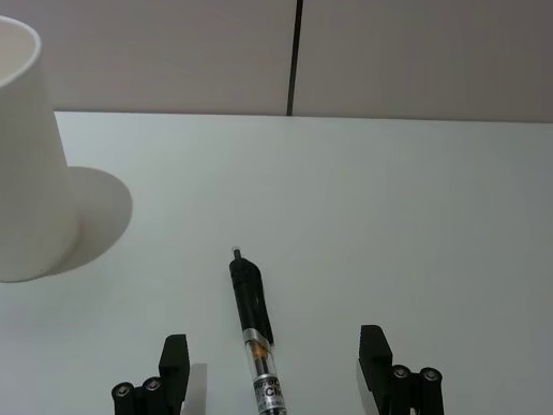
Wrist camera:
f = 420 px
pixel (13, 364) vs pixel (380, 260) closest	pixel (13, 364)
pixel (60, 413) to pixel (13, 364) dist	0.04 m
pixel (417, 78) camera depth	0.33 m
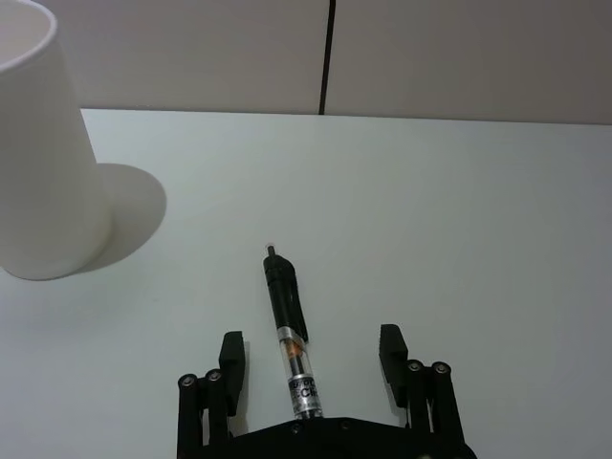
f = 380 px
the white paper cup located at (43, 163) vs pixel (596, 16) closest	the white paper cup located at (43, 163)
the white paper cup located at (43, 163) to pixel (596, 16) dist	0.35 m
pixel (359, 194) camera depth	0.25 m
